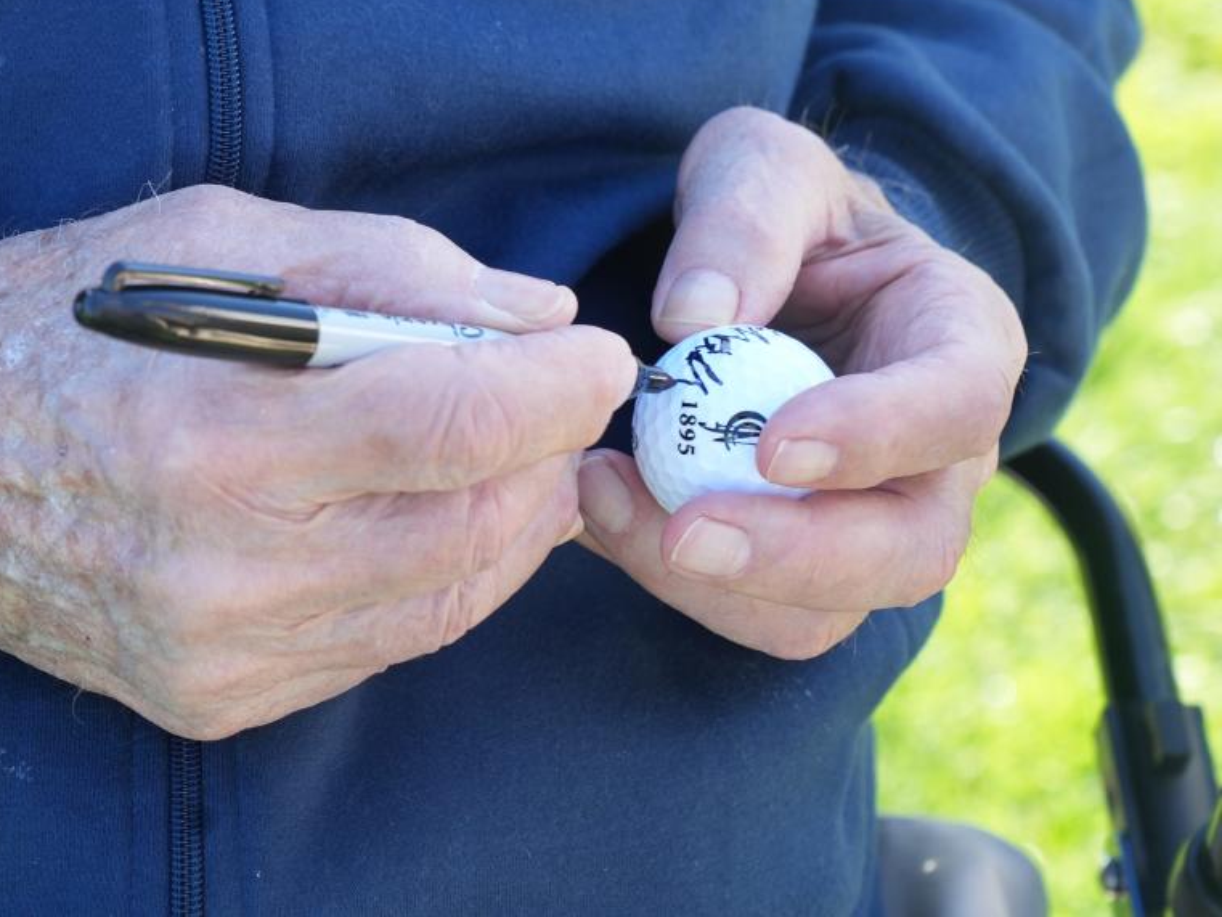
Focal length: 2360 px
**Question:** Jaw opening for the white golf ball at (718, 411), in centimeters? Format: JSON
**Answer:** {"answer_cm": 4.5}

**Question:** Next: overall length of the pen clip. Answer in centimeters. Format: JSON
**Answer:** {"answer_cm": 3.4}

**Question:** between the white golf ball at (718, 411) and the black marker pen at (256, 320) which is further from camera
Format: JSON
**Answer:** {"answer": "white golf ball"}

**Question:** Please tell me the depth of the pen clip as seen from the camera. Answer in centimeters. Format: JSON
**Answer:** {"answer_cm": 44.7}

